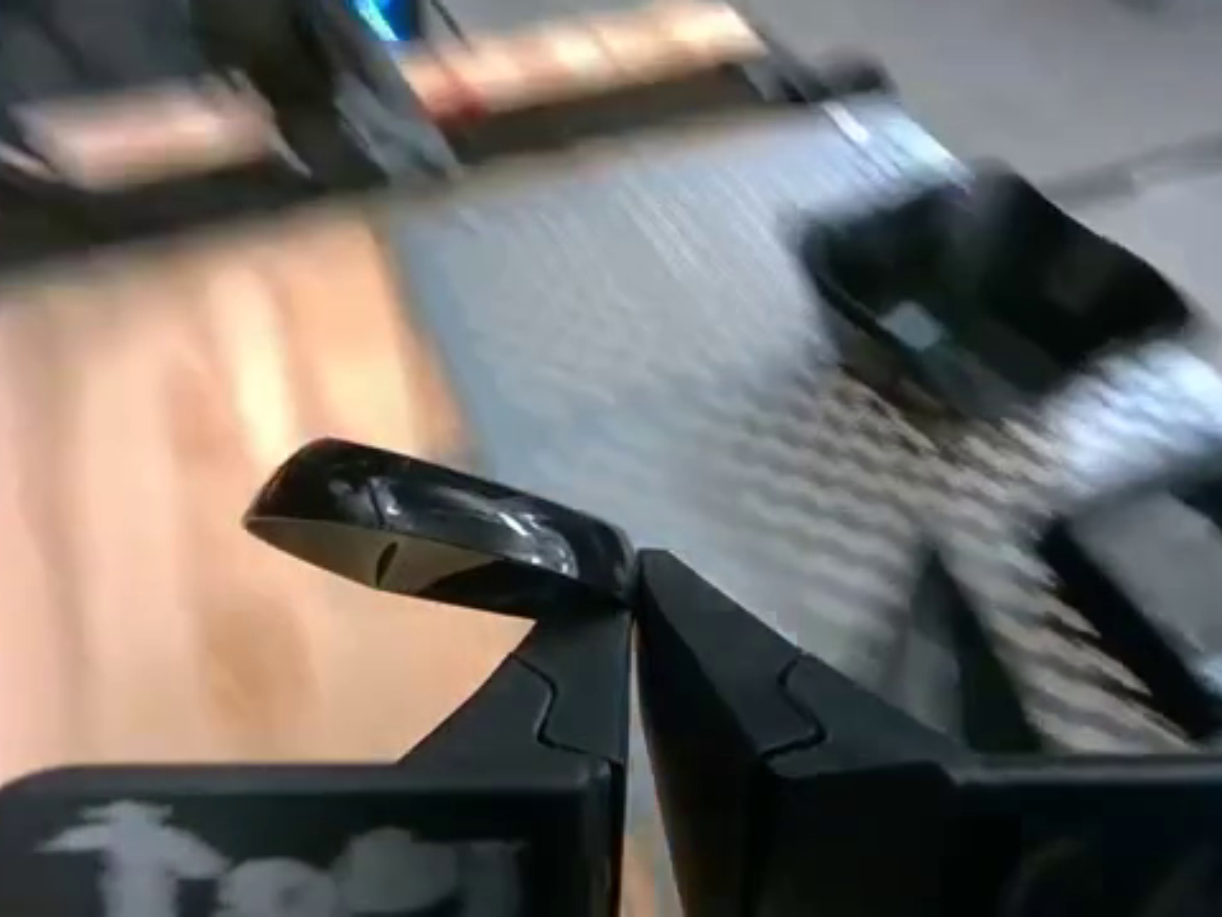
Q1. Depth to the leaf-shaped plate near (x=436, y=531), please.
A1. ~9.5 centimetres.

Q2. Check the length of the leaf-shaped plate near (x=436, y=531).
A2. ~4.5 centimetres.

